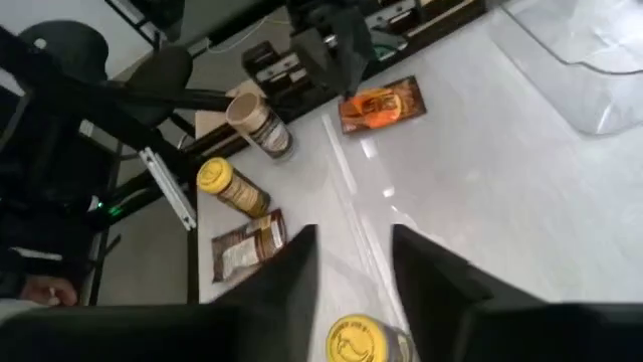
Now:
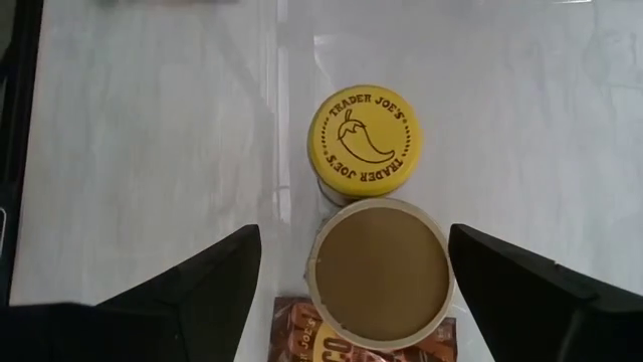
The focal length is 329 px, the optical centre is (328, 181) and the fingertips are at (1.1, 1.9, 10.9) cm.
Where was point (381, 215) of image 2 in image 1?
out of view
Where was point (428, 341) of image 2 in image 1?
out of view
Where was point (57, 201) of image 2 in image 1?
out of view
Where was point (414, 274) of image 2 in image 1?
out of view
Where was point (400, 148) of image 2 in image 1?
[370, 348]
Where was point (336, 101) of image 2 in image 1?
[333, 330]
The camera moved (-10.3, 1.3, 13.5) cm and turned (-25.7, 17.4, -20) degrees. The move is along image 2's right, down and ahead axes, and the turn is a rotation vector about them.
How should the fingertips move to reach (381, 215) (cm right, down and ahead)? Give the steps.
Same point in image 1: out of view, so can't triangulate
Depth by eye ≈ 13.2 cm
Right of the camera = (x - centre x) · depth / focal length = (381 - 328) · 13.2 / 329 = 2.1 cm
Down from the camera = (y - centre y) · depth / focal length = (215 - 181) · 13.2 / 329 = 1.4 cm
Offset = (right, down, depth) - fingertips = (2.1, 1.4, 13.2) - (1.1, 1.9, 10.9) = (1.0, -0.5, 2.3) cm
Is that point where the fingertips would close? no
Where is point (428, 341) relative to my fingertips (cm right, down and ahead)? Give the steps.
Same point in image 1: out of view, so can't triangulate
Depth by eye ≈ 21.7 cm
Right of the camera = (x - centre x) · depth / focal length = (428 - 328) · 21.7 / 329 = 6.6 cm
Down from the camera = (y - centre y) · depth / focal length = (341 - 181) · 21.7 / 329 = 10.6 cm
Offset = (right, down, depth) - fingertips = (6.6, 10.6, 21.7) - (1.1, 1.9, 10.9) = (5.5, 8.7, 10.8) cm
Is that point where the fingertips would close? no
